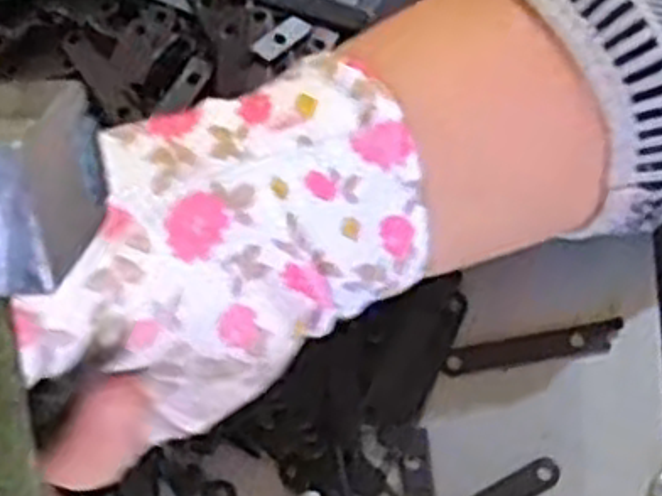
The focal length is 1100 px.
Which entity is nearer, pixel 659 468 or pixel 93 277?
pixel 93 277

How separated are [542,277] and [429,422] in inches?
2.17

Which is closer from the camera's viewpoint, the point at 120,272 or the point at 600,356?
the point at 120,272

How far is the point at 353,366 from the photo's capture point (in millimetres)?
321

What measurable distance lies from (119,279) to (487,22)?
11.2 cm

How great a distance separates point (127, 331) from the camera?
0.233 metres

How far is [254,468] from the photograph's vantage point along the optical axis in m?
0.320

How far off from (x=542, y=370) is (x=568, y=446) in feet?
0.076

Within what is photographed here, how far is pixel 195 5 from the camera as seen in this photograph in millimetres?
364

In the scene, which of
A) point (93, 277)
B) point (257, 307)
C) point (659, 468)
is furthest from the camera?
point (659, 468)

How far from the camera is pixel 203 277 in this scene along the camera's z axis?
24.0 cm

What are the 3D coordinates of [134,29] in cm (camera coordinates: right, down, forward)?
(-6.4, -7.1, 36.3)

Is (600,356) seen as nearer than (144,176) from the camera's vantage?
No

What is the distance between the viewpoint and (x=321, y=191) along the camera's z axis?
0.815 feet

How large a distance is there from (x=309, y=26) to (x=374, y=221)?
123 millimetres

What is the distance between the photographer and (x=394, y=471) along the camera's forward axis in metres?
0.313

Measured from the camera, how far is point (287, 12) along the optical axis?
0.361 metres

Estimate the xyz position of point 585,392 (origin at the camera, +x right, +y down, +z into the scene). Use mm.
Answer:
(74, 42, 316)

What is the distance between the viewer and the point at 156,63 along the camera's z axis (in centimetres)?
35.7

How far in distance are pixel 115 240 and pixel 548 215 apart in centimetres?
11.7

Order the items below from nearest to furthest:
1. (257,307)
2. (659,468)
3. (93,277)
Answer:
(93,277)
(257,307)
(659,468)

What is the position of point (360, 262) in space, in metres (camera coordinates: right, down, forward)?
(0.007, 0.003, 0.261)

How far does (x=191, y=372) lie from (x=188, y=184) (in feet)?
0.154
